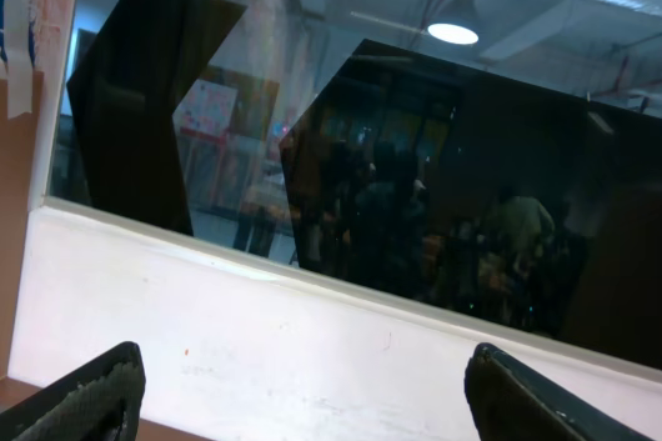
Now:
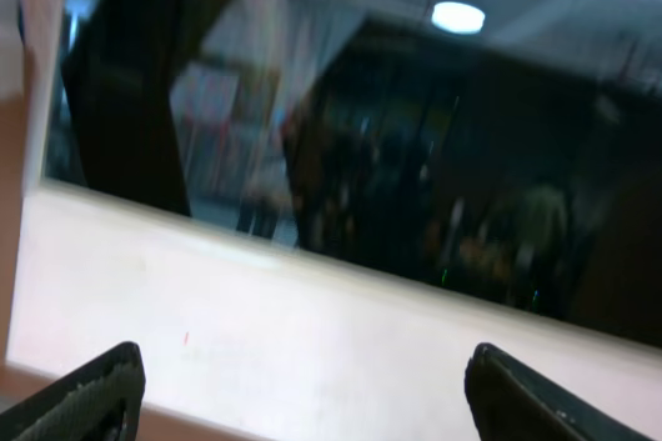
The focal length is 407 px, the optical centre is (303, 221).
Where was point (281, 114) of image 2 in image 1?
[279, 126]
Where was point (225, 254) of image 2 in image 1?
[224, 267]
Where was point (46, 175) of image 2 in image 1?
[52, 193]
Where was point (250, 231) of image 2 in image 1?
[247, 246]
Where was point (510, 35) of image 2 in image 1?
[501, 53]
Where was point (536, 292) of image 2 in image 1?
[531, 309]
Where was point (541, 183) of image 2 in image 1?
[535, 196]
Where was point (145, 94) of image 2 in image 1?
[147, 111]
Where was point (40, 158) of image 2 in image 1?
[46, 175]
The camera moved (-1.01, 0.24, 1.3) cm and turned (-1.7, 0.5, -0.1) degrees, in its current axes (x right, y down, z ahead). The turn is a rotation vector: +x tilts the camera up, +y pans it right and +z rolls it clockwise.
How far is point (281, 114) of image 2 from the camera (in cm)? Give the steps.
In image 1: (279, 126)
Lens distortion: small
Without the rotation = (279, 126) rotated by (1.7, -0.5, 0.1) degrees = (275, 113)
Parallax in x = 275 - 281 = -6 px, too small to triangulate
Depth by eye ≈ 69.7 cm
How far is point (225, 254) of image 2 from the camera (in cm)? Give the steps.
In image 1: (224, 267)
Lens distortion: small
Without the rotation = (224, 267) rotated by (1.7, -0.5, 0.1) degrees = (220, 255)
Parallax in x = 220 - 225 = -5 px, too small to triangulate
Depth by eye ≈ 72.0 cm
